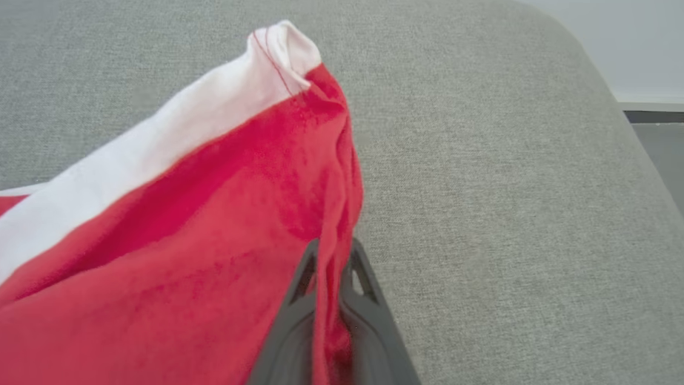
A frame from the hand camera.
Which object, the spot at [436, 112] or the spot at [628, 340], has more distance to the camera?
spot at [436, 112]

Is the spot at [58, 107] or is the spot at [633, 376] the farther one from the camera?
spot at [58, 107]

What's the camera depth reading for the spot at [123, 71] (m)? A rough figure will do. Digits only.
0.22

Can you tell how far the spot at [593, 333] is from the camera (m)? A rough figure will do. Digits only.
0.17

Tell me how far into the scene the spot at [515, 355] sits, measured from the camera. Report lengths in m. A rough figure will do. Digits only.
0.16

